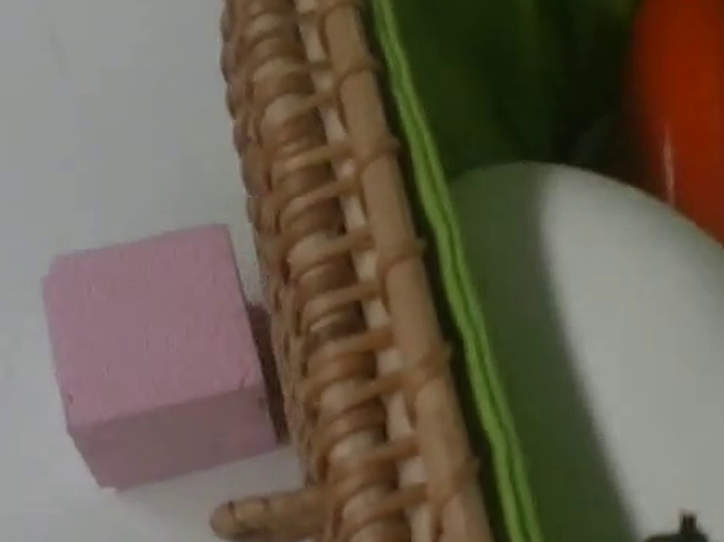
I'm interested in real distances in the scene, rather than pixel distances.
Straight-line distance, point (55, 193) to point (167, 335): 74 mm.
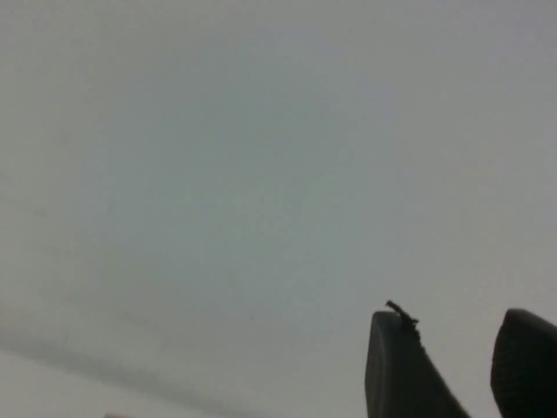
Straight-line distance, point (423, 368) to point (311, 20): 375 mm.
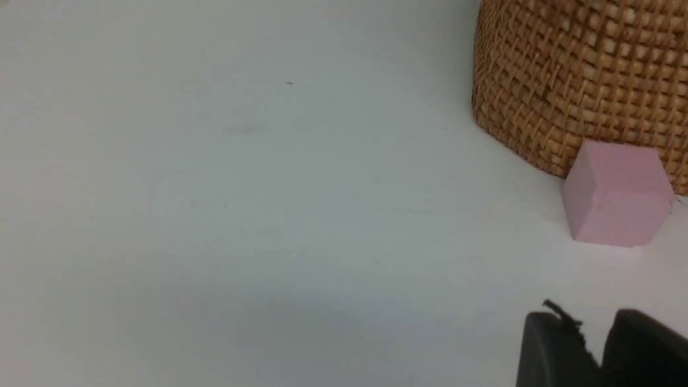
Straight-line distance, point (305, 155) to point (170, 328): 126 mm.
